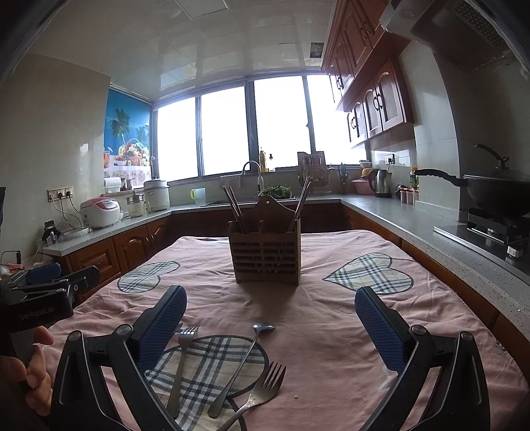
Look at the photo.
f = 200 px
Prompt: Looking at the slatted wooden utensil holder @ (267, 255), how wide is it?
Response: Around 0.148 m

Prompt: Which is farther away in this picture, the fork @ (265, 388) or the spoon @ (269, 327)?
Response: The spoon

Prompt: What is the direct line distance between the slatted wooden utensil holder @ (267, 255) and the fork @ (265, 388)?
Response: Around 0.269 m

Prompt: Nearer to camera: the slatted wooden utensil holder @ (267, 255), or the kettle @ (381, 178)?
Response: The slatted wooden utensil holder

